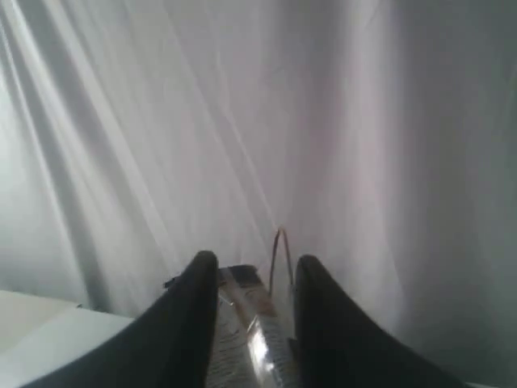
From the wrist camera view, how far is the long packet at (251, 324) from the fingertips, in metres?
About 0.213 m from the long packet at (251, 324).
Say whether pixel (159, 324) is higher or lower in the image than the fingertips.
In the image, pixel (159, 324) appears lower than the fingertips.
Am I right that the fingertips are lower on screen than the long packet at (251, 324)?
No.
